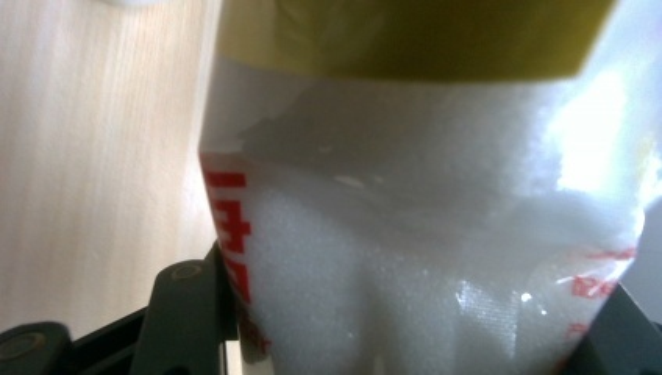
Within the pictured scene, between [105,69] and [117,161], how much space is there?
1.61 inches

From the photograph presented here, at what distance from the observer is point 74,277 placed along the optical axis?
0.14 meters

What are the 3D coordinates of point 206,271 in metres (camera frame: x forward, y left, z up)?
(0.073, 0.027, -0.018)

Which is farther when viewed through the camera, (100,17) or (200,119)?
(200,119)

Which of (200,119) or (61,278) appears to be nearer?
(61,278)

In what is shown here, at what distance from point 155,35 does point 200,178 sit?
0.08m

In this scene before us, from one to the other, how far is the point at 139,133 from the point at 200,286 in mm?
128

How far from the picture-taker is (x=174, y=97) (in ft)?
0.61

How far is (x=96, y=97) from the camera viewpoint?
0.14 meters

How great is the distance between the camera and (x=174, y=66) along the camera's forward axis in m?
0.19

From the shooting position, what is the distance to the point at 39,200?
4.97 inches

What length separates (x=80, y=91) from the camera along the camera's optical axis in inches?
5.47

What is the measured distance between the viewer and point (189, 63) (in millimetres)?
197

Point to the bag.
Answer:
[422,257]

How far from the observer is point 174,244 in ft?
0.62

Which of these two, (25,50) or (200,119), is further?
(200,119)

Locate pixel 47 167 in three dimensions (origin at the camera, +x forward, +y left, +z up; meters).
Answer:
(0.128, 0.108, 0.007)

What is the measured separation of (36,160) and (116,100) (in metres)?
0.04
